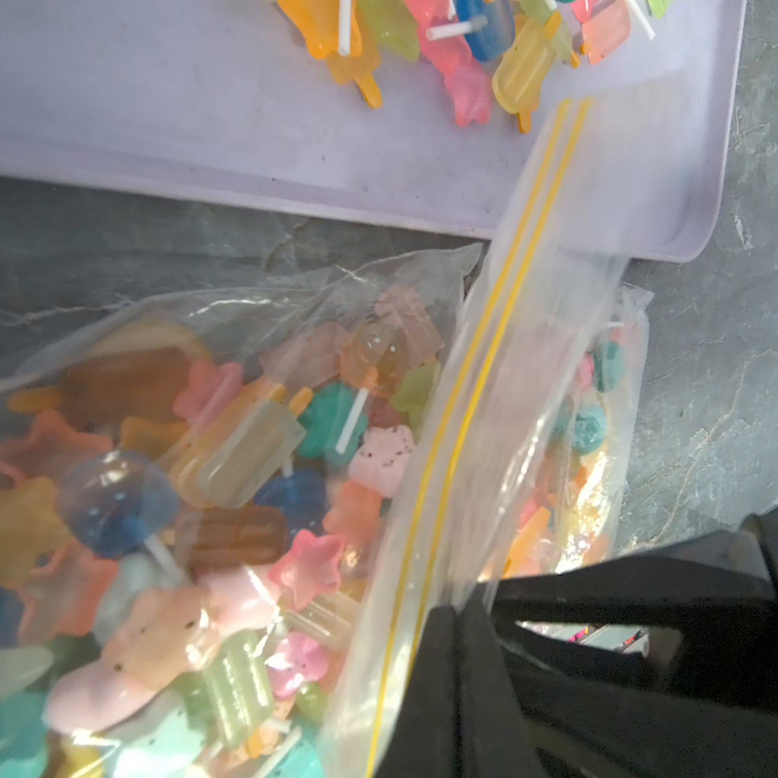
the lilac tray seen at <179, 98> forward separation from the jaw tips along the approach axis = 2 inches
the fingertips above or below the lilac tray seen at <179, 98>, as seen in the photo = below
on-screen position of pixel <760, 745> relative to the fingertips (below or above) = below
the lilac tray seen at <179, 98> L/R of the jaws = left
